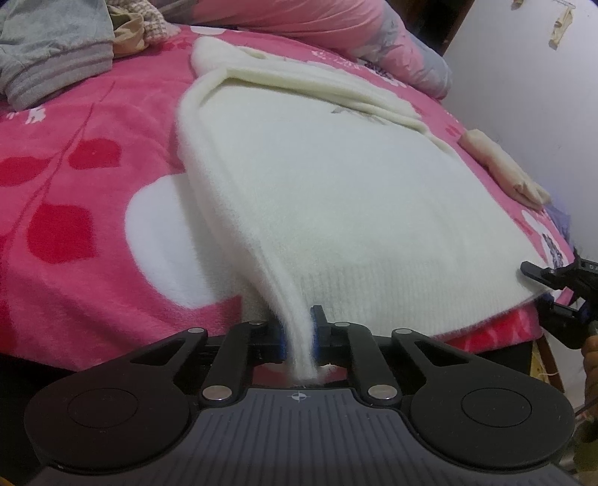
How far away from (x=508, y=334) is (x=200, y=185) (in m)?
0.31

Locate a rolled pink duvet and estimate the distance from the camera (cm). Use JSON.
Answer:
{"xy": [336, 26], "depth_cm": 65.7}

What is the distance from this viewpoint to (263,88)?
325mm

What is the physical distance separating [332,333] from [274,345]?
2.4 cm

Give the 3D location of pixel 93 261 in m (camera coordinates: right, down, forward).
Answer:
(-0.106, 0.007, 0.115)

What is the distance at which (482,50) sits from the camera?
1.28 meters

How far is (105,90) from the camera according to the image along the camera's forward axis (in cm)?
22.2

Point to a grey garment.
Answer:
(49, 56)

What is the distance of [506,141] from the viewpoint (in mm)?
1257

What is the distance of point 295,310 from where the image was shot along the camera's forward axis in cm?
11.6

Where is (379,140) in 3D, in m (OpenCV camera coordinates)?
(0.098, -0.134, 0.326)

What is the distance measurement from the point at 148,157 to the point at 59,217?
0.272 ft

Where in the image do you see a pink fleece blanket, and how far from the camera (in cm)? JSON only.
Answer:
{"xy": [75, 224], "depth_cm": 11.9}

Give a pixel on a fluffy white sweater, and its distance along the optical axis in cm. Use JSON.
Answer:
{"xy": [318, 194], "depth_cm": 20.8}

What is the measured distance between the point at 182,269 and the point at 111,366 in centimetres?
8.0

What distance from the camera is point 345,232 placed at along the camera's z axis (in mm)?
189

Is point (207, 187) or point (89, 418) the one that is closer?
point (89, 418)

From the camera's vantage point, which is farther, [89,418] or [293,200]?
[293,200]

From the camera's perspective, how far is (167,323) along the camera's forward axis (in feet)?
0.41

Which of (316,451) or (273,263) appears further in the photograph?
(273,263)

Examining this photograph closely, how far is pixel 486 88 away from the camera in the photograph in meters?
1.33
